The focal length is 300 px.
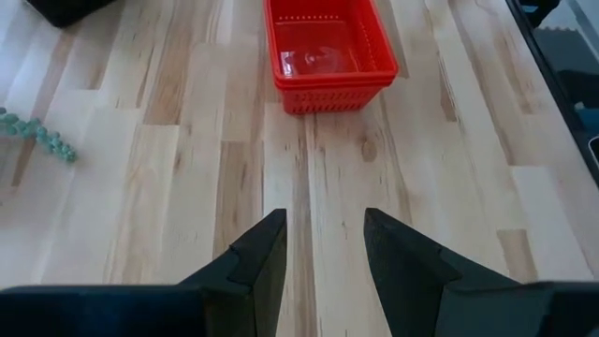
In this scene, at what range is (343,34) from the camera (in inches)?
15.10

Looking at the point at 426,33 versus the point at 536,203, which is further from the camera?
the point at 426,33

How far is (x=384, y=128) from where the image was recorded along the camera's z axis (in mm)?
334

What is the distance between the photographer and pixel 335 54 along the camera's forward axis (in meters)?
0.368

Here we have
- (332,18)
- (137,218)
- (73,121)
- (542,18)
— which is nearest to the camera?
(137,218)

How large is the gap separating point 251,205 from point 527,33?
0.456 meters

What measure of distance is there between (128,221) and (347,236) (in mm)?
197

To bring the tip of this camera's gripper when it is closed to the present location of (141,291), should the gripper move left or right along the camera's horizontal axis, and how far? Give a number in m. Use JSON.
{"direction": "left", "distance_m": 0.029}

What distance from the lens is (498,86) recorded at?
37.7 cm

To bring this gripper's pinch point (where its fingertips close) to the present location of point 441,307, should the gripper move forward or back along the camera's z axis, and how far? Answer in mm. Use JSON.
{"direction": "back", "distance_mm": 50}

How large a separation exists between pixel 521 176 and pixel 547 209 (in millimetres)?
40

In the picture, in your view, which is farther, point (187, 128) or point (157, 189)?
point (187, 128)

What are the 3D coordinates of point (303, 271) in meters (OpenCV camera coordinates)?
(0.002, 0.087, 0.263)

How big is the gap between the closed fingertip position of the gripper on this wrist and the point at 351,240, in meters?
0.178

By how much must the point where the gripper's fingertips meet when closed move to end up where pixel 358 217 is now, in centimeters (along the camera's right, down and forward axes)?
(4.4, 2.5, 17.9)

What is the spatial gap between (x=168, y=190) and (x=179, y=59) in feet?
0.536

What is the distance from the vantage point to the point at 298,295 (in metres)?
0.254

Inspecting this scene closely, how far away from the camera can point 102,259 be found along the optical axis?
252mm

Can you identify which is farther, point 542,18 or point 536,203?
point 542,18

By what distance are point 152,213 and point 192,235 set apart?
43mm

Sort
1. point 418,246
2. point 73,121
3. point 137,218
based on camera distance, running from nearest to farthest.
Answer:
1. point 418,246
2. point 137,218
3. point 73,121

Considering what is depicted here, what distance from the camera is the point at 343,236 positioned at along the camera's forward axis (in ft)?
0.916

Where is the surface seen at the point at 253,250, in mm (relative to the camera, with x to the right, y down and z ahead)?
(-12, 19, 73)

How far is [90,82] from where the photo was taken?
0.325 metres

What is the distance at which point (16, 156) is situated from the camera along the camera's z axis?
0.928 feet

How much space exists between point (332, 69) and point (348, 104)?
0.199ft

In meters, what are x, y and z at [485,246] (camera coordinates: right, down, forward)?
(0.175, 0.072, 0.287)
